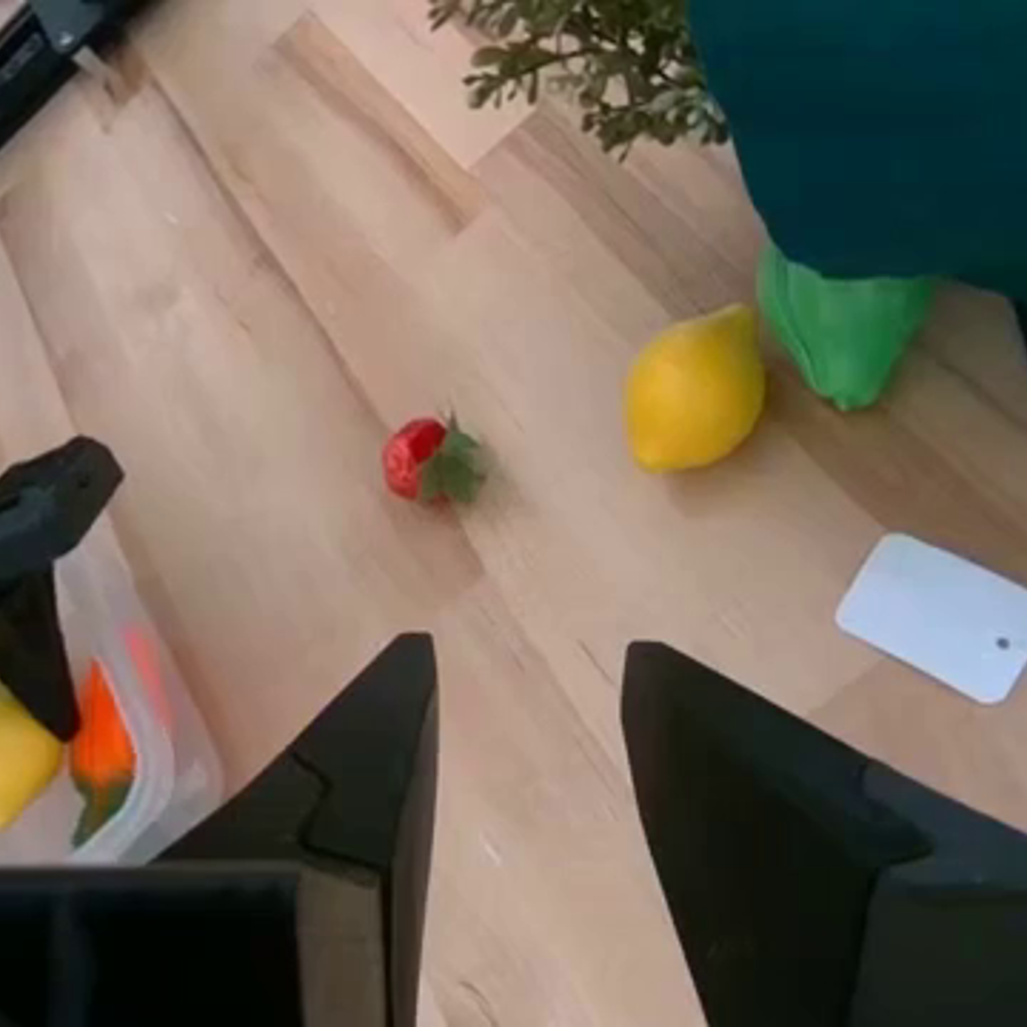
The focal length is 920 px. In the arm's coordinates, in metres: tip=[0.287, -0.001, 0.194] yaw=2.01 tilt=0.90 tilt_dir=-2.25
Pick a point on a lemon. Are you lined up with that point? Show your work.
Lemon: pixel (697, 372)
Going straight down, the gripper lands at: (789, 831)
Offset right in the picture: about -0.001 m
Offset up in the picture: about 0.133 m
Picture right, in the arm's axes = (cos(yaw), sin(yaw)) = (cos(2.01), sin(2.01)) = (-0.425, 0.905)
Picture up, in the arm's axes = (-sin(yaw), cos(yaw)) = (-0.905, -0.425)
Move = offset right * picture right + offset up * picture up = -0.001 * (-0.425, 0.905) + 0.133 * (-0.905, -0.425) = (-0.120, -0.057) m
New position = tip + move = (0.287, -0.001) + (-0.120, -0.057) = (0.167, -0.058) m
Length of the move = sqrt((-0.120)^2 + (-0.057)^2) = 0.133 m
Lined up (within 0.02 m)? 0.133 >= 0.02, so no
